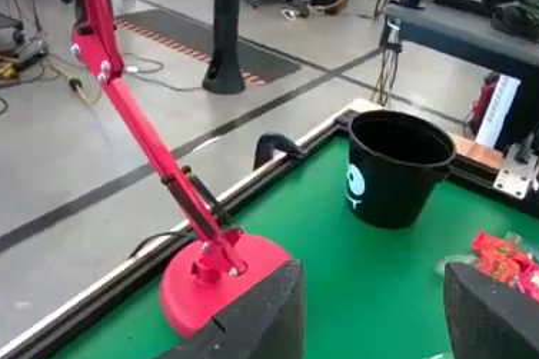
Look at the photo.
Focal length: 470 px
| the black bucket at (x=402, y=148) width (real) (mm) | 124 |
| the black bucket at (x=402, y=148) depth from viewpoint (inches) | 27.3 |
